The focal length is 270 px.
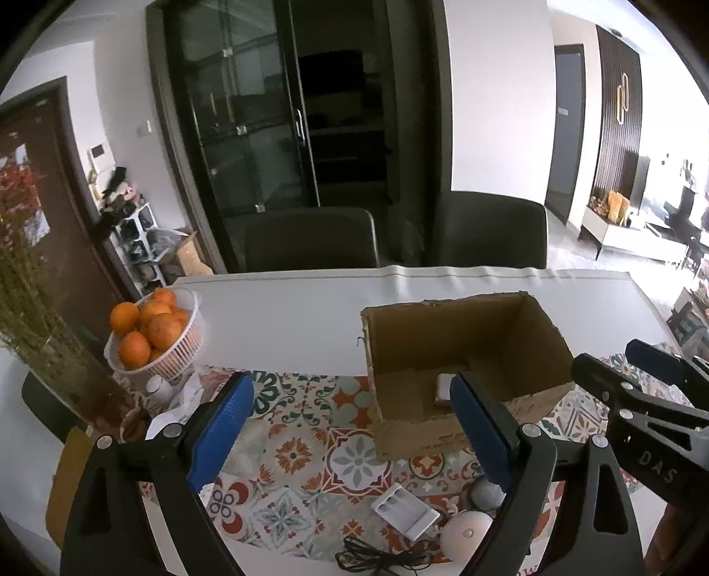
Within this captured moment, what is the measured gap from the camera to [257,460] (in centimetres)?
33.1

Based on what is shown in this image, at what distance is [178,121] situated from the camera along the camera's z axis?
3.631 feet

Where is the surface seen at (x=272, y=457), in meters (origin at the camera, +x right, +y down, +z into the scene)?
(-0.114, 0.225, 0.335)

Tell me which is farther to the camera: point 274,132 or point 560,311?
point 274,132

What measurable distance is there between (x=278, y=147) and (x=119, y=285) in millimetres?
1533

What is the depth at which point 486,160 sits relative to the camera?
3.722ft

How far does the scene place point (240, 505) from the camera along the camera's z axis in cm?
27.6

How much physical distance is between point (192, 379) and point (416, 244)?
5.417 feet

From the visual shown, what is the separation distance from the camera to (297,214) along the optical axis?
2.209 ft

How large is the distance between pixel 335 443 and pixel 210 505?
0.716ft

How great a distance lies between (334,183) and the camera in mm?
2690

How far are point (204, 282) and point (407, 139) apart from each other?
1273 mm

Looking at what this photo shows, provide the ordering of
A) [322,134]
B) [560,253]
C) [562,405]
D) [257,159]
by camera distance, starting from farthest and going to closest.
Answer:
1. [322,134]
2. [560,253]
3. [257,159]
4. [562,405]

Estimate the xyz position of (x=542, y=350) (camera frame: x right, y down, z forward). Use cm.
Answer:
(25.0, 6.5, 28.9)

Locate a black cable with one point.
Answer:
[377, 558]

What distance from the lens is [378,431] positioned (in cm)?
23.6

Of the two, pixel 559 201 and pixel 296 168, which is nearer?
pixel 296 168

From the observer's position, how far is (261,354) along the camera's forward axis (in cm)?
48.2
